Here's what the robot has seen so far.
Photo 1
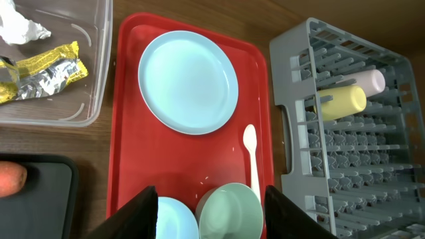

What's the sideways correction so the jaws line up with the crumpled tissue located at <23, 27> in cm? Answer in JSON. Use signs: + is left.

{"left_cm": 23.1}

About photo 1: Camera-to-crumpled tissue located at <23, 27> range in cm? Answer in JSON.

{"answer_cm": 26.0}

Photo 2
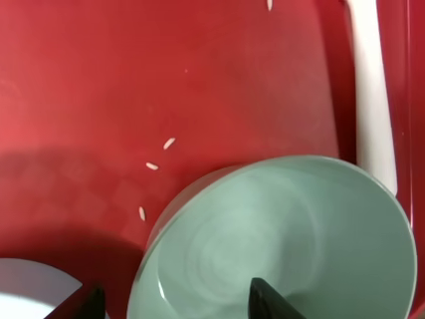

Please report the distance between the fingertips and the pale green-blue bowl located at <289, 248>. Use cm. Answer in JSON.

{"answer_cm": 9.2}

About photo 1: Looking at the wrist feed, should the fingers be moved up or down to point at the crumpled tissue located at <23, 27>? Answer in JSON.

{"answer": "up"}

